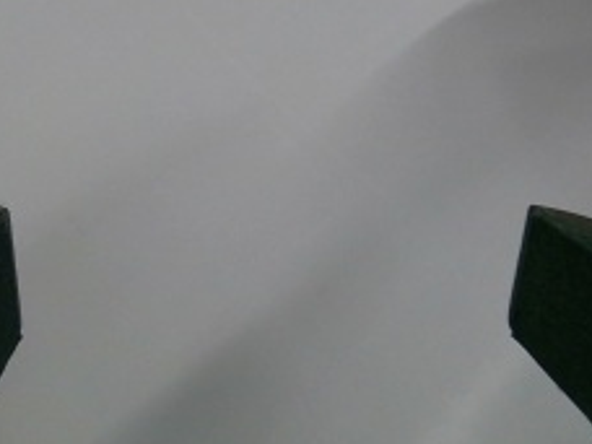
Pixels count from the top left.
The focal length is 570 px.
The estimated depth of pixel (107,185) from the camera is 18 cm.
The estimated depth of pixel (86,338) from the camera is 15 cm.
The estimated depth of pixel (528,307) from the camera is 10 cm.
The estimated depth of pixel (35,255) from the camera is 17 cm.
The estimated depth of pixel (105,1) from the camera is 24 cm.
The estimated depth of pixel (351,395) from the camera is 15 cm.
